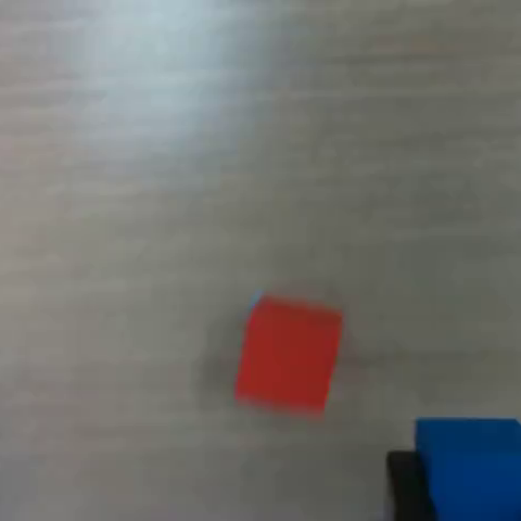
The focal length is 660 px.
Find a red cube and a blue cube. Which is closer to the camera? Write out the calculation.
Red cube: at (292, 337), depth ≈ 17.8 cm
Blue cube: at (487, 467), depth ≈ 13.7 cm
Comparison: 13.7 < 17.8
Closer to the camera: blue cube
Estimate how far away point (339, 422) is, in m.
0.21
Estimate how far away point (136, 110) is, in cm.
19.4
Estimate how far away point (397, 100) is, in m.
0.19
